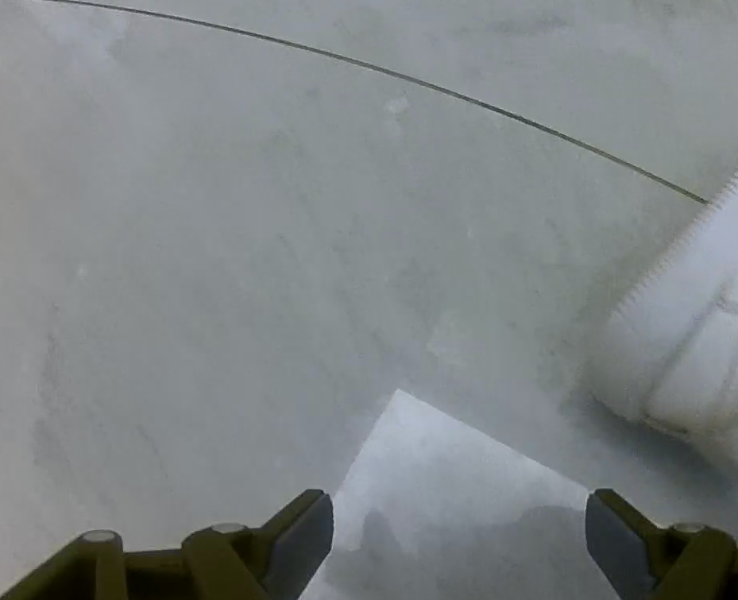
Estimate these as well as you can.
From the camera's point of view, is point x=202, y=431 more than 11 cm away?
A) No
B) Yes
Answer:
B)
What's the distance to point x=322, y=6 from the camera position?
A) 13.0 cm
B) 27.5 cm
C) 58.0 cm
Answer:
B)
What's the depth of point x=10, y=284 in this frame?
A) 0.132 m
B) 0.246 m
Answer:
B)
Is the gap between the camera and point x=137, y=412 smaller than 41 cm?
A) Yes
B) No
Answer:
A)
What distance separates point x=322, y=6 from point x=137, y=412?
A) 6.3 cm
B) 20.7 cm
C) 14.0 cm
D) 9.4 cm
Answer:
B)
